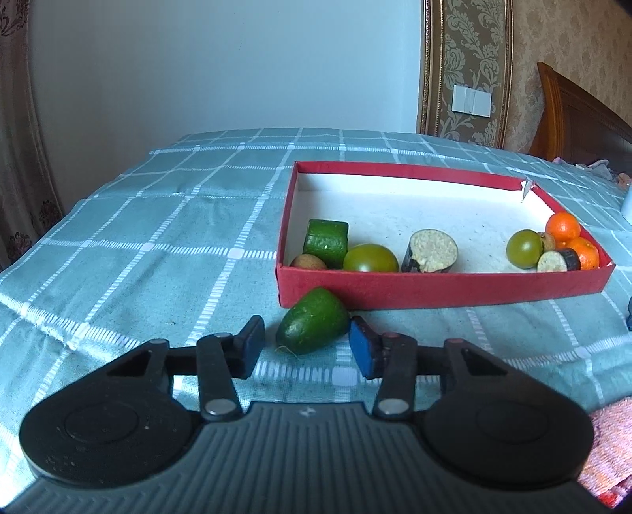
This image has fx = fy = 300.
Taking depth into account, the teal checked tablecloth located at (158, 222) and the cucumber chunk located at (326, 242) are 191 mm apart.
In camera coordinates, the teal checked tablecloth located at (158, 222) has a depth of 281 mm.
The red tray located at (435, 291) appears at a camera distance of 166 mm.
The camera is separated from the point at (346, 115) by 808 mm.
